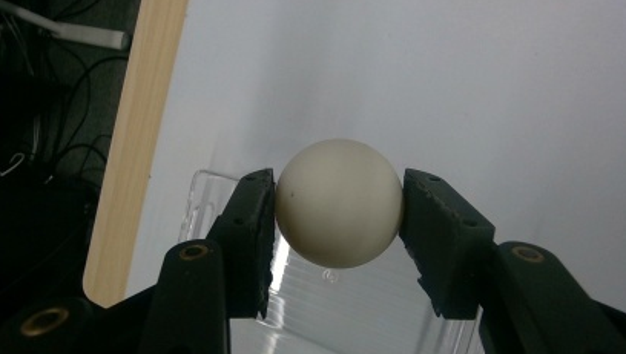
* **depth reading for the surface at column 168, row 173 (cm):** 39
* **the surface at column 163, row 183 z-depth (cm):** 40
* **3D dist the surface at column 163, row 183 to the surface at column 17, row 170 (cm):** 127
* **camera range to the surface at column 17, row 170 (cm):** 124
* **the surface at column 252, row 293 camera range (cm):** 7
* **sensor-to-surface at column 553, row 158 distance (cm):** 28
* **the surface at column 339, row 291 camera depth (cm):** 33
